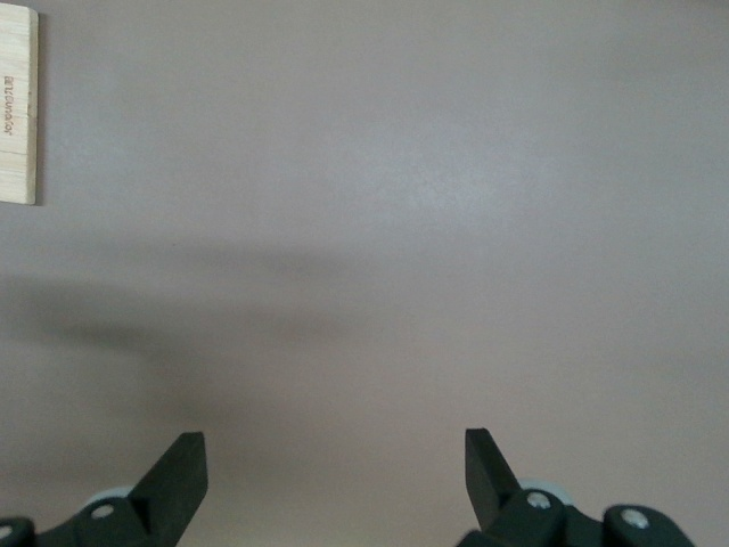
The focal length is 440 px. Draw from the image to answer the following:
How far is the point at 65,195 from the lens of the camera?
0.579 metres

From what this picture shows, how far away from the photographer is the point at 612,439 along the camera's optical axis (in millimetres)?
632

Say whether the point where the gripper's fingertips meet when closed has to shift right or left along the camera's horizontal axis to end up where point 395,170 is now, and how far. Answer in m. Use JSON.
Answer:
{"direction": "right", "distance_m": 0.048}

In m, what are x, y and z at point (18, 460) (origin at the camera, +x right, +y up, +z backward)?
(-0.500, -0.266, -0.628)

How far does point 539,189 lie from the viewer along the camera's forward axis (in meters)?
0.583

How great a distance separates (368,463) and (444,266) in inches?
11.94

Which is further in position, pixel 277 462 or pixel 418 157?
pixel 277 462

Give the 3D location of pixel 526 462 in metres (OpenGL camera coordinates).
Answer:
(0.231, -0.271, -0.635)

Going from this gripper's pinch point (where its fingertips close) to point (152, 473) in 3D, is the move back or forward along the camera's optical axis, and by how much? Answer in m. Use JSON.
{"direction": "back", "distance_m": 0.033}

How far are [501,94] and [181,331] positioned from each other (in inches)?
20.92

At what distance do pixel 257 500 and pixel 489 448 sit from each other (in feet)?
1.996

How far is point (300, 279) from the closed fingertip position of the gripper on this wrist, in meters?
0.444

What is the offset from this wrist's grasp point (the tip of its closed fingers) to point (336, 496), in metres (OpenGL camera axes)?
(-0.034, -0.262, -0.475)

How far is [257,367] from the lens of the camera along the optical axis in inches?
24.12

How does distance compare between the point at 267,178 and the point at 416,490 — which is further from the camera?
the point at 416,490

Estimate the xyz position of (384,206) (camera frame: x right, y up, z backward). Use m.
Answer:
(0.023, 0.091, -0.585)

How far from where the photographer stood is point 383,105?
56.7 cm

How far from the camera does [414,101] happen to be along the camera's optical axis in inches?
22.31

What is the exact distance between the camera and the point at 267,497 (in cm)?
63.7

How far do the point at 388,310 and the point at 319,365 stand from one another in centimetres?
12.3

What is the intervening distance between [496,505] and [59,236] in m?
0.658

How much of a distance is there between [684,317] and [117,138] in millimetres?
803

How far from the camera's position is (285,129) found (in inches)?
22.47

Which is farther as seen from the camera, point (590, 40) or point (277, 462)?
point (277, 462)

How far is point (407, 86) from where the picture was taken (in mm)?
564
